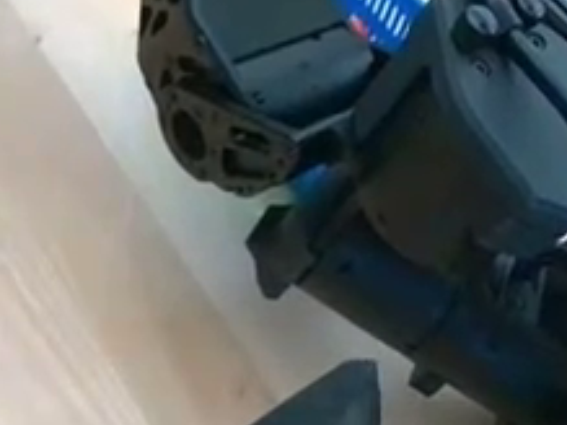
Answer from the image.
Let me know the depth of the spot at (464, 273). Report lengths in cm. Answer: 26.2 cm.
How far is it from the spot at (464, 273) over to the spot at (205, 304)? Report lengths in cm. Answer: 14.1 cm.
In the actual world, the spot at (29, 299) is how far from the spot at (296, 174)? Report lengths in cm. Answer: 14.2 cm.
i need the depth for the spot at (296, 174)
Report lengths in cm. Answer: 27.7 cm.
